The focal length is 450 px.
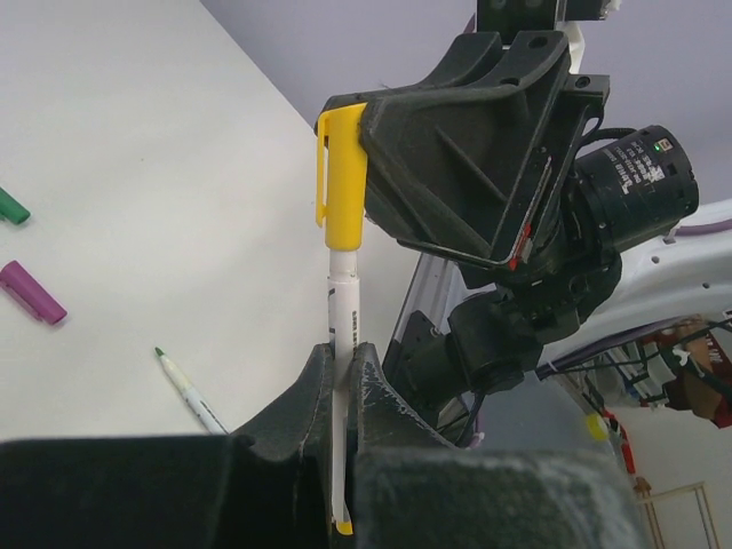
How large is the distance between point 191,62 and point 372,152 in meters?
0.479

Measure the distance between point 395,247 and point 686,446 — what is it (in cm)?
228.9

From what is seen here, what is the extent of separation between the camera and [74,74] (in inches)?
14.60

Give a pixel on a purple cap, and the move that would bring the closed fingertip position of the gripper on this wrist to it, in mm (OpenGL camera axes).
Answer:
(32, 293), offset (-189, 16, -107)

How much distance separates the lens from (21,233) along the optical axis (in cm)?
27.6

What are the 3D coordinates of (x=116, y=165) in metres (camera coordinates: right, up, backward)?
(-0.206, 0.091, -0.355)

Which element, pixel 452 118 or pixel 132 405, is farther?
pixel 132 405

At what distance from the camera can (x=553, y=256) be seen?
0.265 meters

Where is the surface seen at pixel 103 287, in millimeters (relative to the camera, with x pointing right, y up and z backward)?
(-181, -6, -297)

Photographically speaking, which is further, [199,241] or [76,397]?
[199,241]

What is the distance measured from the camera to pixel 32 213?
0.944ft

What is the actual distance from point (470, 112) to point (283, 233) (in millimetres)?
334

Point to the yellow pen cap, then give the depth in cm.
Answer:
(342,183), 12.1 cm

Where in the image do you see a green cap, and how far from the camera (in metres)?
[12, 206], 0.271 metres

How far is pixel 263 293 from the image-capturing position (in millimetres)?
402

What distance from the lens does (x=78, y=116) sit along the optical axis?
352 millimetres

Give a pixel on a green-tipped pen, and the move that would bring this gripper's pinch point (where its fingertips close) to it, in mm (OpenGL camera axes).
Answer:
(189, 389), offset (-115, -50, -151)

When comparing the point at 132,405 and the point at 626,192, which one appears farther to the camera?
the point at 132,405

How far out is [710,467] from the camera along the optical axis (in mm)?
2015

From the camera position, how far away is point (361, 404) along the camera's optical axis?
0.093m

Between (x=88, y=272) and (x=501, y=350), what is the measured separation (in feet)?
1.075
